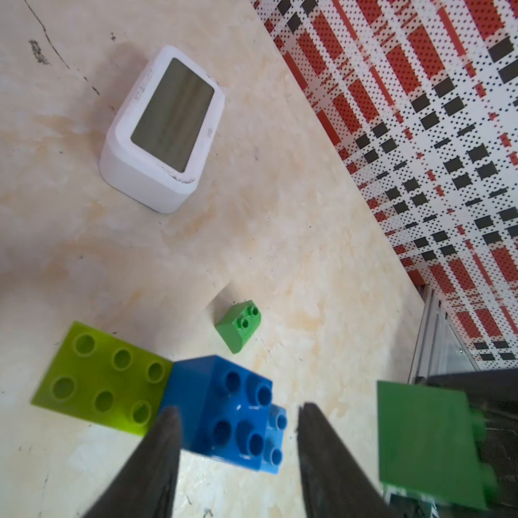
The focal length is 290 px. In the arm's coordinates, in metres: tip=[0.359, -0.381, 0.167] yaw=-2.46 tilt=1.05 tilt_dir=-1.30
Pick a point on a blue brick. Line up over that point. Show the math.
Blue brick: at (221, 396)
Where the gripper would land: (218, 419)
Gap right in the image: about 0.001 m
Gap up in the image: about 0.007 m
Image right, in the arm's axes = (cos(yaw), sin(yaw)) = (cos(-2.46), sin(-2.46)) = (-0.777, -0.630)
Image up, in the arm's axes = (-sin(yaw), cos(yaw)) = (0.630, -0.777)
Move = gap right * image right + gap up * image up = 0.001 * (-0.777, -0.630) + 0.007 * (0.630, -0.777) = (0.004, -0.006) m
Goal = tip + move = (0.359, -0.381) + (0.004, -0.006) = (0.363, -0.387) m
Length of the move = sqrt(0.004^2 + (-0.006)^2) = 0.007 m
Lined up before moving (within 0.02 m)? 0.007 < 0.02, so yes
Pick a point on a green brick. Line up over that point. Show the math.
Green brick: at (103, 383)
Where the gripper would land: (218, 419)
Gap right in the image: about -0.034 m
Gap up in the image: about 0.012 m
Image right, in the arm's axes = (cos(yaw), sin(yaw)) = (cos(-2.46), sin(-2.46)) = (-0.777, -0.630)
Image up, in the arm's axes = (-sin(yaw), cos(yaw)) = (0.630, -0.777)
Move = gap right * image right + gap up * image up = -0.034 * (-0.777, -0.630) + 0.012 * (0.630, -0.777) = (0.034, 0.012) m
Goal = tip + move = (0.359, -0.381) + (0.034, 0.012) = (0.393, -0.369) m
Length of the move = sqrt(0.034^2 + 0.012^2) = 0.036 m
Lined up before moving (within 0.02 m)? 0.036 >= 0.02, so no
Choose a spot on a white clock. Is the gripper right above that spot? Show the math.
White clock: at (161, 134)
Where the gripper would land: (218, 419)
Gap right in the image: about -0.015 m
Gap up in the image: about 0.191 m
Image right, in the arm's axes = (cos(yaw), sin(yaw)) = (cos(-2.46), sin(-2.46)) = (-0.777, -0.630)
Image up, in the arm's axes = (-sin(yaw), cos(yaw)) = (0.630, -0.777)
Move = gap right * image right + gap up * image up = -0.015 * (-0.777, -0.630) + 0.191 * (0.630, -0.777) = (0.132, -0.139) m
Goal = tip + move = (0.359, -0.381) + (0.132, -0.139) = (0.491, -0.520) m
Length of the move = sqrt(0.132^2 + (-0.139)^2) = 0.192 m
Lined up (within 0.02 m)? 0.192 >= 0.02, so no
